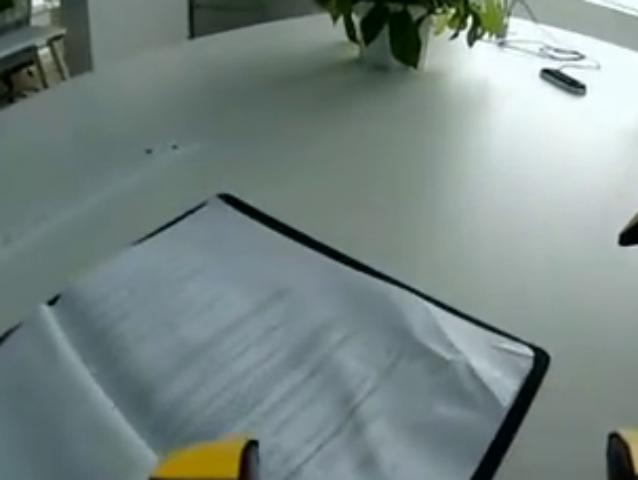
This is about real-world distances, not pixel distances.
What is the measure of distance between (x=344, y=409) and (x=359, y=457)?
0.096 ft

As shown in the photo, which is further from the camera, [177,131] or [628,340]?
[177,131]

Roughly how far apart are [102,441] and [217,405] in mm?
74

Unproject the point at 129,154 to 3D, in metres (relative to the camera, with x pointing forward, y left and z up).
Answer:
(0.509, 0.239, 0.101)

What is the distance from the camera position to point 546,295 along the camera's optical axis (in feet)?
0.96

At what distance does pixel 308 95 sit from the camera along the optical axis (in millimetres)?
641

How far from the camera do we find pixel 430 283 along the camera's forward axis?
313 millimetres

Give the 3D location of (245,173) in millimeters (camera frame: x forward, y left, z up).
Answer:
(454, 78, 67)

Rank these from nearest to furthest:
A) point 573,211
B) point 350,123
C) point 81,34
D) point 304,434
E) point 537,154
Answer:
point 304,434
point 573,211
point 537,154
point 350,123
point 81,34

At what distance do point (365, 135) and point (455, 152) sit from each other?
4.36 inches

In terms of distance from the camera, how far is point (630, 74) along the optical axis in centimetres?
90.4

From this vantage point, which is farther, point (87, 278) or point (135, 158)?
point (135, 158)

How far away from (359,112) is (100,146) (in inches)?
14.11

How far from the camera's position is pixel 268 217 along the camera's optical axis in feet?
1.27

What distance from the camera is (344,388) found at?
234mm

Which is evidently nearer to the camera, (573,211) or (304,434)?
(304,434)

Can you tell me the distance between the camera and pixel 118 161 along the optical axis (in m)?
0.50

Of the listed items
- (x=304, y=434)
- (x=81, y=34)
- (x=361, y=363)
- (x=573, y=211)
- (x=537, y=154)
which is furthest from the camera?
(x=81, y=34)

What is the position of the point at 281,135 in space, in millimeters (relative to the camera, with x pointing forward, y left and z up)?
(528, 49, 124)

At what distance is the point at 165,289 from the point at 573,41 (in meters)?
1.49

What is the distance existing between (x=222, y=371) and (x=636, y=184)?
48.7 cm

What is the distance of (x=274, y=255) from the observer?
1.108 ft

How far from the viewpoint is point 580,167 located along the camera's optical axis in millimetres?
455
